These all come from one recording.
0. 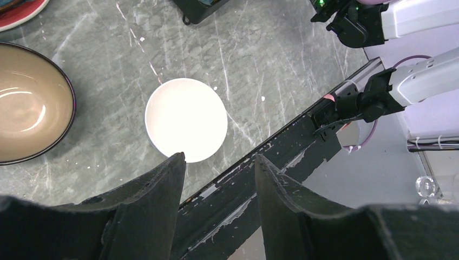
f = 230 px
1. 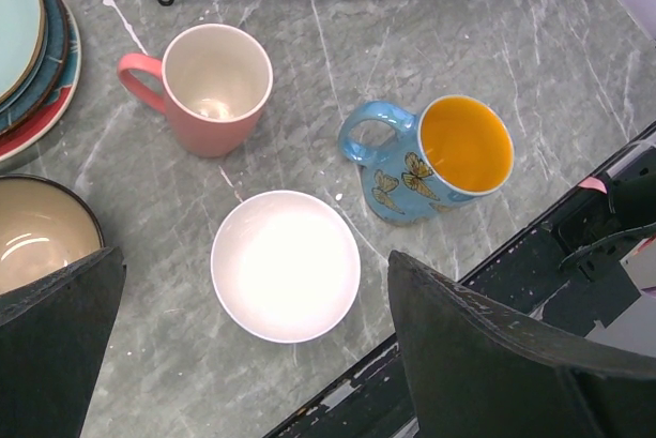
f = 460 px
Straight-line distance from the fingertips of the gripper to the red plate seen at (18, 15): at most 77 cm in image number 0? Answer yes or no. yes
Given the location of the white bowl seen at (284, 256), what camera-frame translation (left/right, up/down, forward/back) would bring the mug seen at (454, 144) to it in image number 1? left: 15.1 cm, down: 9.6 cm, back: 1.6 cm
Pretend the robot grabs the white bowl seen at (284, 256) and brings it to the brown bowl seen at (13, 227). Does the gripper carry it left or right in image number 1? left
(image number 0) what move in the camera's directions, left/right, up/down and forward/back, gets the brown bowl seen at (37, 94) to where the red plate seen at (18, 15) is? left: 1.4 cm, up: 9.0 cm, back: 1.0 cm
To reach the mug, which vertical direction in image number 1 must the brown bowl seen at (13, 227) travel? up
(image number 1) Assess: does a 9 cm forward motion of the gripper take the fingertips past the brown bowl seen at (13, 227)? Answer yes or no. no
